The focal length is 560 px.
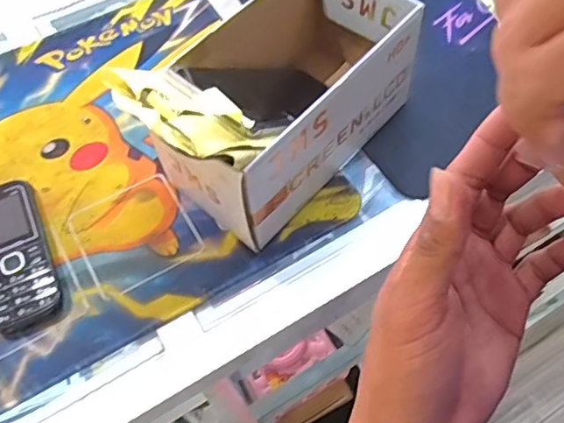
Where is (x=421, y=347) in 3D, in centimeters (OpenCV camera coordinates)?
(6.0, 5.8, 23.4)

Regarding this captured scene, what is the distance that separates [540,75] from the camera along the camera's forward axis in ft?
0.53

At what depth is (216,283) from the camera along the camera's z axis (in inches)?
14.86

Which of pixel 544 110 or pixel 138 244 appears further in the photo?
pixel 138 244

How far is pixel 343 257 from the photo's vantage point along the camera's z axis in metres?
0.38

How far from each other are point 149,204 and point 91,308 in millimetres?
84

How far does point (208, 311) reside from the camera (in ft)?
1.22

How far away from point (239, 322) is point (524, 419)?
119.9 centimetres

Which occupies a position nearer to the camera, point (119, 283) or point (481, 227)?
point (481, 227)

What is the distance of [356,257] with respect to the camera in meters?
0.37

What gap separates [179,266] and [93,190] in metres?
0.10

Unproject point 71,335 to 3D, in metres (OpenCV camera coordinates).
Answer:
(-0.134, 0.080, 0.365)

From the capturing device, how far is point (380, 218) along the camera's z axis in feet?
1.26

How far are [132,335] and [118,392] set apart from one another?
36 mm

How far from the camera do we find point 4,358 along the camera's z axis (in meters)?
0.36

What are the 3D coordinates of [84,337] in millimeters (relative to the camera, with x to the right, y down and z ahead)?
(-126, 81, 364)

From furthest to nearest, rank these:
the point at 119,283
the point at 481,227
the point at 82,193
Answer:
the point at 82,193
the point at 119,283
the point at 481,227

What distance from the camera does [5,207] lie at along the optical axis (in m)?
0.40

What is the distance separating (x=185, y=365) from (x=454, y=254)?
0.20 m

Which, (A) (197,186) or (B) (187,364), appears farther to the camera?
(A) (197,186)

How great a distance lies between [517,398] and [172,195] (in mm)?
1200

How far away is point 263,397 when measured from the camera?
3.329 feet

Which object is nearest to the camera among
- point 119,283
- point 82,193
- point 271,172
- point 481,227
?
point 481,227
